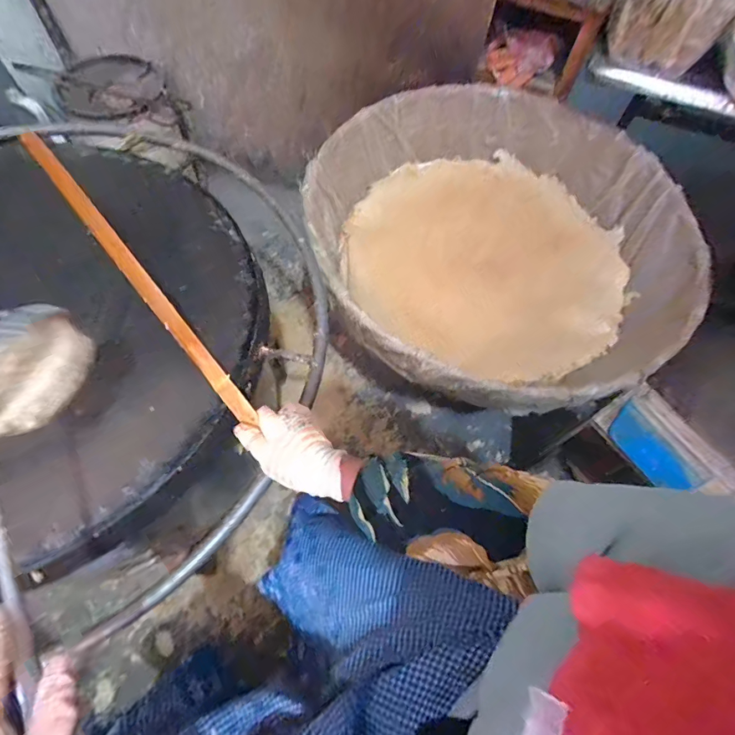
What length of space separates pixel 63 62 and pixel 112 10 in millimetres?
207

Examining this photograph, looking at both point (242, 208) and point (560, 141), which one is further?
point (242, 208)

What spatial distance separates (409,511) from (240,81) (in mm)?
1308

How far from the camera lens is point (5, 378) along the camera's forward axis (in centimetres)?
32.0

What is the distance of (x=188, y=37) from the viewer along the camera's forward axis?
3.715 ft

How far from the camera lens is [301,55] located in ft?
3.666

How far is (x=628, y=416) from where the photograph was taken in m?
0.718

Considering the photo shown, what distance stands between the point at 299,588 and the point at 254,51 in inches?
51.56

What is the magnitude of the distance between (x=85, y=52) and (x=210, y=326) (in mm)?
1279

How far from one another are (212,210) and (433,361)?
0.411 m

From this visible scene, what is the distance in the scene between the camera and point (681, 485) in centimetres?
66.8

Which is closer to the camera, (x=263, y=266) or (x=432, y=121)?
(x=432, y=121)

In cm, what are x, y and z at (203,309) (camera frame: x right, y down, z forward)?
(-21.9, -7.8, 55.2)

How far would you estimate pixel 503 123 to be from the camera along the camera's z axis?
105.4 cm

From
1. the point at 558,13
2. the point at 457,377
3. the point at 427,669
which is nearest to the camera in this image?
the point at 427,669

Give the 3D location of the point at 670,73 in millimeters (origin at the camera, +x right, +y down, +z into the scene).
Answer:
(615, -595, 838)

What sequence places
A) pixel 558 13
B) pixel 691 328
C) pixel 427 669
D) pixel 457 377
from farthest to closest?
pixel 558 13
pixel 691 328
pixel 457 377
pixel 427 669

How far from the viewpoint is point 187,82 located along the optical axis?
122.3 centimetres

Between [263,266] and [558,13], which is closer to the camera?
[558,13]

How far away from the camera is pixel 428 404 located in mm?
1104

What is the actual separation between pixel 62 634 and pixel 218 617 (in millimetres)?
284

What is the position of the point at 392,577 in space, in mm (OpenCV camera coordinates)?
(31, 263, 517)

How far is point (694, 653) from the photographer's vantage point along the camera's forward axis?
16.0 cm
